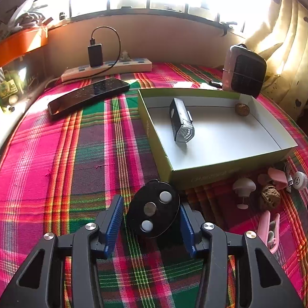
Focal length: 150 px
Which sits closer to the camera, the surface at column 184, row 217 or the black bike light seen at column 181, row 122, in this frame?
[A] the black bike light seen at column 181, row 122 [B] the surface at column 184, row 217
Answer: [B]
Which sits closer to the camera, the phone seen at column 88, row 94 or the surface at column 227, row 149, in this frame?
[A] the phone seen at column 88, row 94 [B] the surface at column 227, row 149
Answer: [B]
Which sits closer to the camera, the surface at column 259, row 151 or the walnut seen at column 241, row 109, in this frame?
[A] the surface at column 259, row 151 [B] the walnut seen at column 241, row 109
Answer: [A]
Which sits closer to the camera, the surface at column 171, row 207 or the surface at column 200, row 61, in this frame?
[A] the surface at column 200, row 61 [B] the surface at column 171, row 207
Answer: [B]
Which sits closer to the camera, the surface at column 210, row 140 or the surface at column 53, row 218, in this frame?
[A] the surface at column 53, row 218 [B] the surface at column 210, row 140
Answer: [A]
